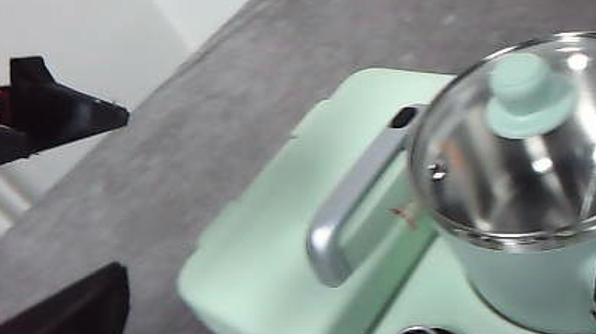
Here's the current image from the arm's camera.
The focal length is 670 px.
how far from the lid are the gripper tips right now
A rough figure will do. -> 10 in
